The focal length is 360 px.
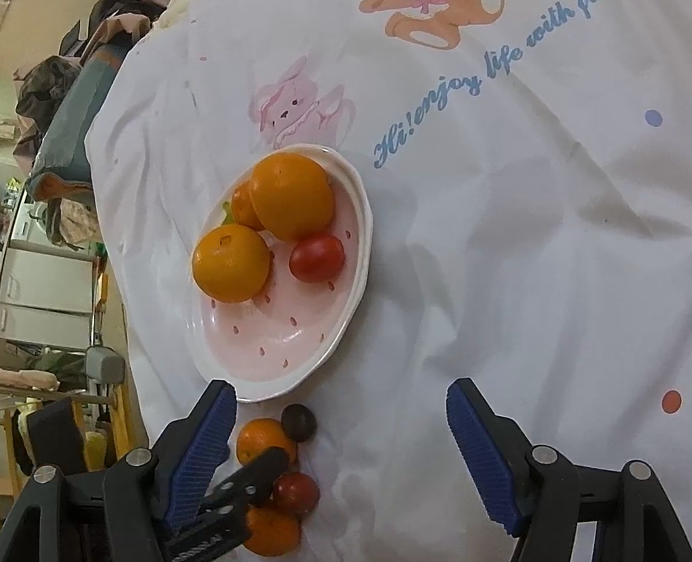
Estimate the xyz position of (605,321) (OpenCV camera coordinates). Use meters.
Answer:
(0.116, 0.017, 0.129)

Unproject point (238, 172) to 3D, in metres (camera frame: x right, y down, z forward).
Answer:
(-0.103, -0.105, 0.324)

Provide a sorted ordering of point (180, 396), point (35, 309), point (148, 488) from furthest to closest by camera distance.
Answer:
point (35, 309), point (180, 396), point (148, 488)

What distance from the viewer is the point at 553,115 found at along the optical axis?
159 mm

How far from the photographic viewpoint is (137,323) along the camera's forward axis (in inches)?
13.47

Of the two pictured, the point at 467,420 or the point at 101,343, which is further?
the point at 101,343

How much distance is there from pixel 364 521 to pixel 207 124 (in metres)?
0.394

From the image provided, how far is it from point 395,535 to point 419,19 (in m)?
0.349

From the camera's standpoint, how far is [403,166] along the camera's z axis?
214 mm

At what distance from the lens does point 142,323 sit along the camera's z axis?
341 mm

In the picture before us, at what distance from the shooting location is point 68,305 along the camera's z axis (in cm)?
197.7

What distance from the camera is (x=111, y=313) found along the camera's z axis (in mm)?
1930

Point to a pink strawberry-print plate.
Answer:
(338, 313)

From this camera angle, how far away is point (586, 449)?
0.117m

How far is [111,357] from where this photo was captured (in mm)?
1604

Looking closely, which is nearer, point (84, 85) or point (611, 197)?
point (611, 197)

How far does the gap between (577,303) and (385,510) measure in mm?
143

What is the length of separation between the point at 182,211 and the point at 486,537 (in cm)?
40.0
